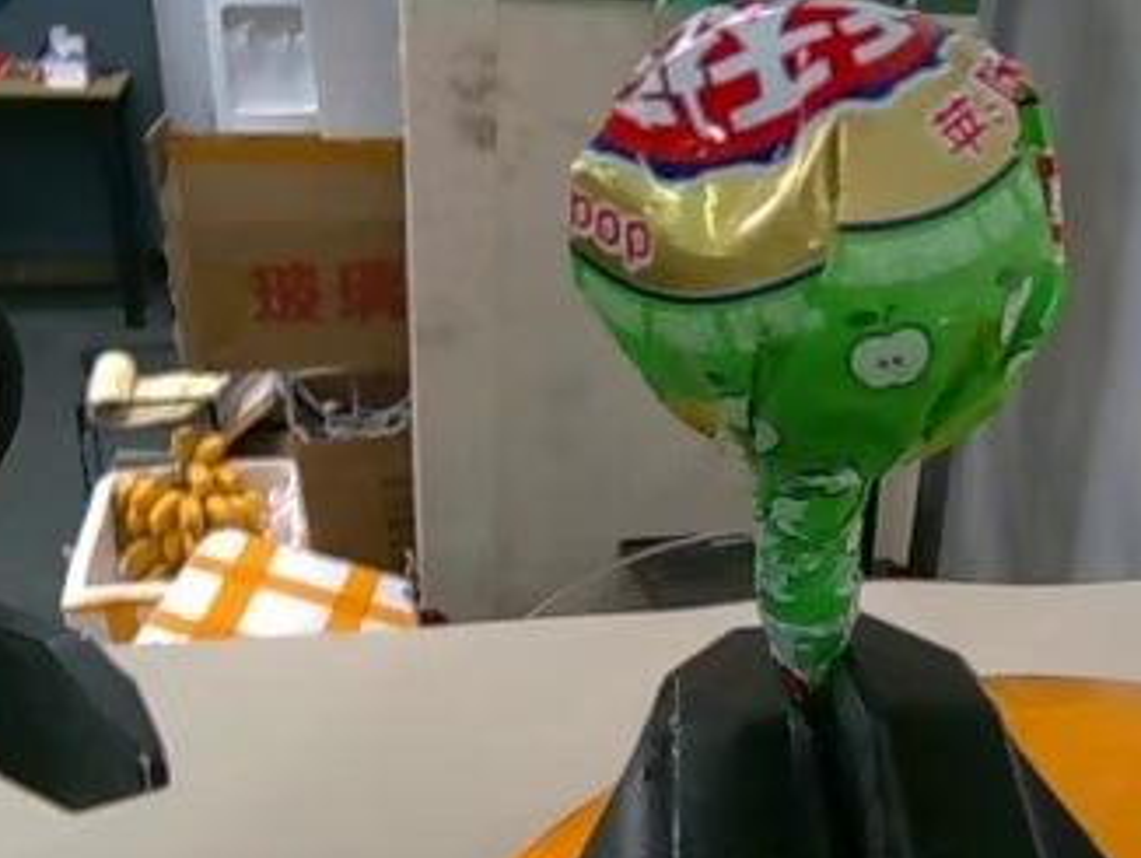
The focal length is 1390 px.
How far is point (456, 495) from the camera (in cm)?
102.3
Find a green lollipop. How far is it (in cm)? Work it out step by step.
Position in the image: (820, 208)
Opposite edges: (659, 397), (1054, 186)
Size in pixels = √((1054 − 659)² + (397 − 186)²) = 448 px
True size ≈ 2.8 cm
Depth = focal length × true size / size in pixels = 1390 × 2.8 / 448 = 8.7 cm
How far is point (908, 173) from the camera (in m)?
0.08
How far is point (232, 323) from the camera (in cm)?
126.3
